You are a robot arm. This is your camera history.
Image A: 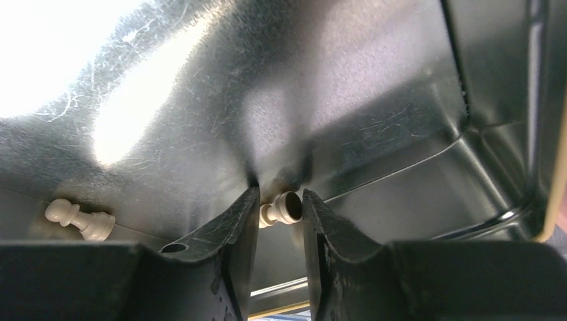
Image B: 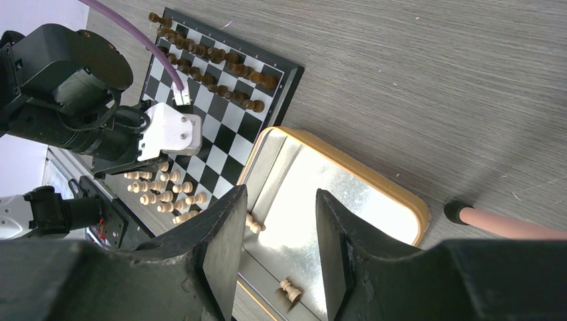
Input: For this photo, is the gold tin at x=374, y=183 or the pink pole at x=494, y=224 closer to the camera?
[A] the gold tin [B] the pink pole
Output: [B] the pink pole
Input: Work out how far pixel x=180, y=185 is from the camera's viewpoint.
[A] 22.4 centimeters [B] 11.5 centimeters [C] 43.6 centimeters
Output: [C] 43.6 centimeters
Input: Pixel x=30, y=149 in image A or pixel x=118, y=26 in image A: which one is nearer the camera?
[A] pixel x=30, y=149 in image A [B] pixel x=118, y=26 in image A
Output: [B] pixel x=118, y=26 in image A
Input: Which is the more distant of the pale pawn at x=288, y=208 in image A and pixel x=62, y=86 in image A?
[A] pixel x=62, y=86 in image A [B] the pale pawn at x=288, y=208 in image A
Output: [B] the pale pawn at x=288, y=208 in image A
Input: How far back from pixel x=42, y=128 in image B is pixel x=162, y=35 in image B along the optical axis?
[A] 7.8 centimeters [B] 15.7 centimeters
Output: [B] 15.7 centimeters
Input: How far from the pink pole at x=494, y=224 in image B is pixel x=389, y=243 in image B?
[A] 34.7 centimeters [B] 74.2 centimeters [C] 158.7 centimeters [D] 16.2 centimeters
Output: [D] 16.2 centimeters
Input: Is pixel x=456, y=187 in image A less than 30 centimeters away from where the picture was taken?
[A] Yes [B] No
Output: [A] Yes
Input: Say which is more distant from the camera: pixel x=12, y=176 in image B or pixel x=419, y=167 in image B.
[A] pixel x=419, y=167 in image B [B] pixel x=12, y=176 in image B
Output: [B] pixel x=12, y=176 in image B
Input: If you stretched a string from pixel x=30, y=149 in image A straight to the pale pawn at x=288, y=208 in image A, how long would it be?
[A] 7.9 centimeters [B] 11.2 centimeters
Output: [B] 11.2 centimeters
